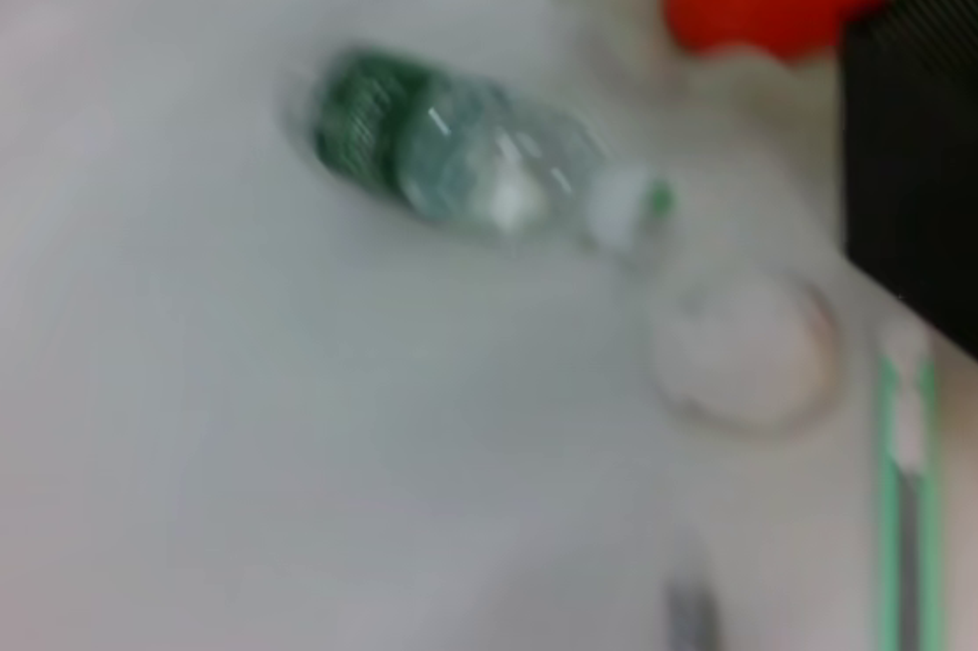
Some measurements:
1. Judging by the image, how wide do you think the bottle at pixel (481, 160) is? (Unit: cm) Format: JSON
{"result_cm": 5.7}
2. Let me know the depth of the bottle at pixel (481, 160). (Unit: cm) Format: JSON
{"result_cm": 39.9}
